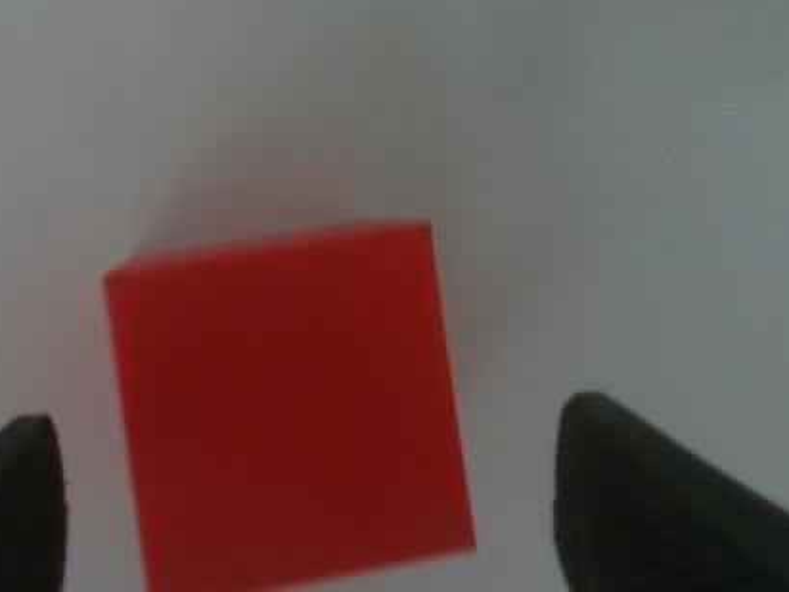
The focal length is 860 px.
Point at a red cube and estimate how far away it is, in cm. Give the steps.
Location: (292, 403)
Opposite edges: (125, 433), (453, 386)
Span in the image = sqrt((453 - 125)^2 + (433 - 386)^2) = 331 px
Actual span ≈ 5.5 cm
Depth = focal length * actual span / span in the image = 860 * 5.5 / 331 = 14.3 cm
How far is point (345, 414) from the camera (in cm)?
14.2
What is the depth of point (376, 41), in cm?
18.2
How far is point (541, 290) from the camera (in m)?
0.187
